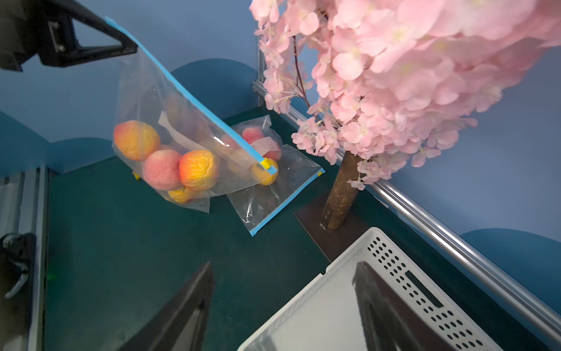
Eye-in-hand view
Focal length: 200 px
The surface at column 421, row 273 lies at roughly 0.368 m from the camera.
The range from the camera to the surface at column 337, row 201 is 0.424 m.
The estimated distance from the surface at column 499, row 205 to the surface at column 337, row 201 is 0.288 m.
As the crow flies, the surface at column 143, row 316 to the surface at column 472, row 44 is 0.548 m.
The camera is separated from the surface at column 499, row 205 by 0.362 m.
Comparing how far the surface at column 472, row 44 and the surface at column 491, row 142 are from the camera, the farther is the surface at column 491, row 142.
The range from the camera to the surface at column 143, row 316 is 0.362 m.
